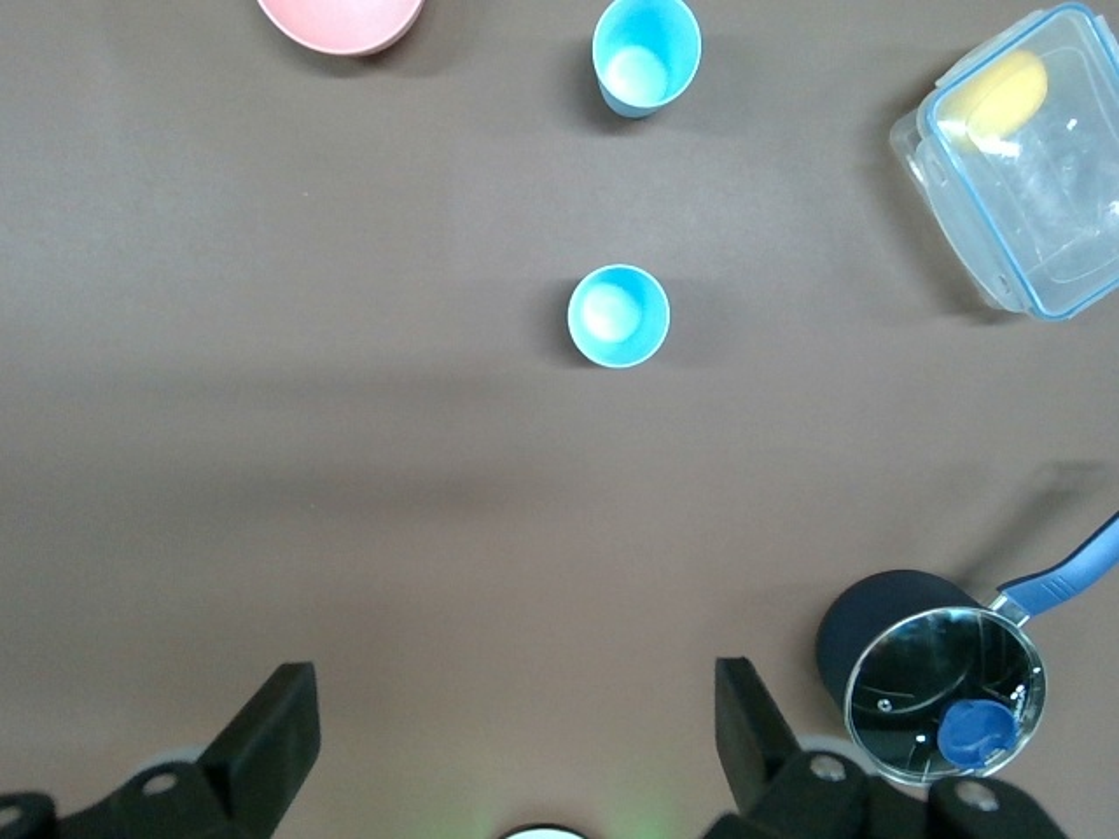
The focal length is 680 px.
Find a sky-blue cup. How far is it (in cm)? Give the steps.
Position in the image: (647, 44)
Edges: (593, 59), (698, 59)
Size in the image = 698 − 593 = 105 px
Real size ≈ 7.9 cm
Depth = focal length × real size ÷ size in the image = 680 × 7.9 ÷ 105 = 51.2 cm
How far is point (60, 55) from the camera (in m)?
0.545
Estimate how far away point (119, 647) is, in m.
0.661
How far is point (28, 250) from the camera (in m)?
0.578
